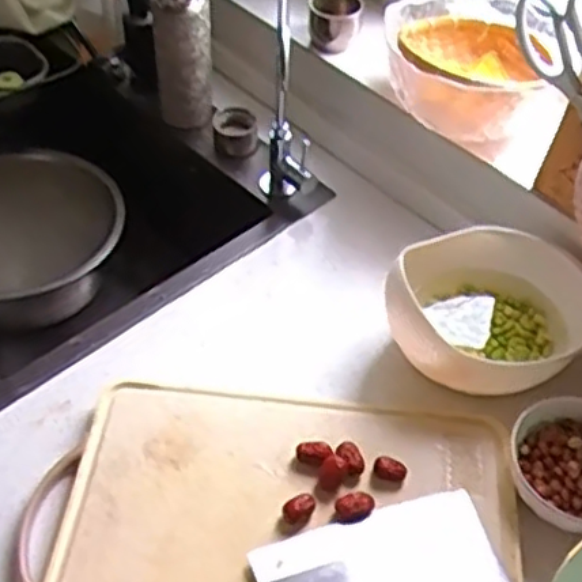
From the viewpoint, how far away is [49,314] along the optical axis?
1054mm

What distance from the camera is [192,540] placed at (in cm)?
62.9

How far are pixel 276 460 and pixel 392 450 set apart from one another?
104 millimetres

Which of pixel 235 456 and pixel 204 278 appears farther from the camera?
pixel 204 278

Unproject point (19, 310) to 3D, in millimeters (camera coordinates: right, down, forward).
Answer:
(-335, 24, 1024)

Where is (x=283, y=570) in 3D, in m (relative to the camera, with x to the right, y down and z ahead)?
(-0.006, 0.217, 0.636)

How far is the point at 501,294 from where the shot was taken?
2.786 feet

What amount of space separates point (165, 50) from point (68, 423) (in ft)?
1.532

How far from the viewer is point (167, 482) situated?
0.675 meters

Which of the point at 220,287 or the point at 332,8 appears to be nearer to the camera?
the point at 220,287

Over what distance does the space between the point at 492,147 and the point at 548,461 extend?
35.8 centimetres

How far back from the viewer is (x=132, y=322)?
0.834m

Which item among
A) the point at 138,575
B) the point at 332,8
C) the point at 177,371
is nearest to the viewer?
the point at 138,575

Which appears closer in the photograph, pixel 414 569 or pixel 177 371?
pixel 414 569

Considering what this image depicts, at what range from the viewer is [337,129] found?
911mm

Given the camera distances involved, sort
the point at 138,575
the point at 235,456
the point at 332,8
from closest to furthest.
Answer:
the point at 138,575, the point at 235,456, the point at 332,8

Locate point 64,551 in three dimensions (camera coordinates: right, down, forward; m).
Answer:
(-0.177, 0.204, 0.646)

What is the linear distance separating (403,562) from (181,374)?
0.985 ft

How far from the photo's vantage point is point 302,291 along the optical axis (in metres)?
0.888

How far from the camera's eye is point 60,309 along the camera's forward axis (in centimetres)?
105.8

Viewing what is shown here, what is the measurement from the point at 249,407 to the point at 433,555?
205 millimetres

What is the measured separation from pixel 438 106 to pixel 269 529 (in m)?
0.464

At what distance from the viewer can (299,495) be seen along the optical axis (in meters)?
0.675
